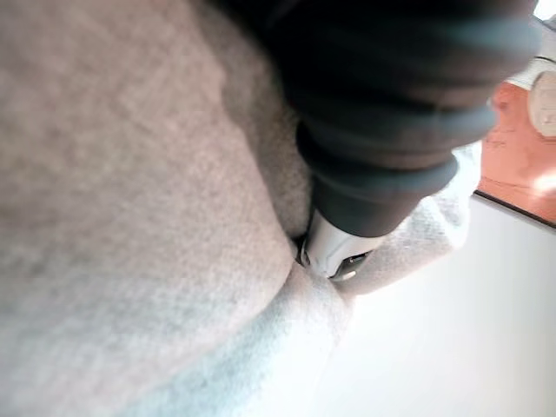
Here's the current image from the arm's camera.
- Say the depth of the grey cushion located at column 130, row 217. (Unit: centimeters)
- 5.3 centimeters.
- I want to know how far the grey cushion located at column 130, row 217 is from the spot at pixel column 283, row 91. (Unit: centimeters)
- 4.7 centimeters.
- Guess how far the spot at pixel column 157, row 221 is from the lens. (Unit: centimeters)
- 5.6 centimeters.
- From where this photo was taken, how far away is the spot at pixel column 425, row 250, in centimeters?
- 9.6 centimeters.
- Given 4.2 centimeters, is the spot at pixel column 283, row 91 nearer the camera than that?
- No.
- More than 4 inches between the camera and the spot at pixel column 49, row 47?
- No.
